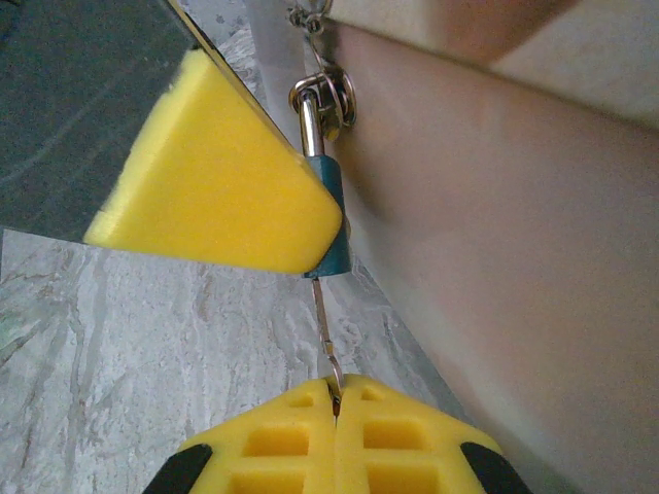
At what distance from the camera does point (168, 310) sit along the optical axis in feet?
0.867

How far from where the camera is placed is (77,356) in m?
0.277

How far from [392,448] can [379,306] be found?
0.122 metres

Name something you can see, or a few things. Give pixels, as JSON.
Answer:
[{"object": "key", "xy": [332, 262]}]

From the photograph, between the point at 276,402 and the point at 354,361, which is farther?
the point at 354,361

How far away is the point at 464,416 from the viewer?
0.487 feet

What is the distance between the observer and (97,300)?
0.310 metres

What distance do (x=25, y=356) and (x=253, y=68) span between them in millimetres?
354

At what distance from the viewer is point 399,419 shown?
0.072 meters

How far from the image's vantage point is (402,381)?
0.168m

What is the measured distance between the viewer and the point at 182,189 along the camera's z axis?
60 millimetres

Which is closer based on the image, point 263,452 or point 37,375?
point 263,452

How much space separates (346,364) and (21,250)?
17.32 inches

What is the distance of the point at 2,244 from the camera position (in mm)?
479

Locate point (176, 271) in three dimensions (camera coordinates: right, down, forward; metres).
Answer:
(-0.110, 0.018, 0.286)

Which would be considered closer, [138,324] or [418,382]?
[418,382]

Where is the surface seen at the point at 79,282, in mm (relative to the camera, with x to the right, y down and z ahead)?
(-214, 31, 339)

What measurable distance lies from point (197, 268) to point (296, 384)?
0.413ft
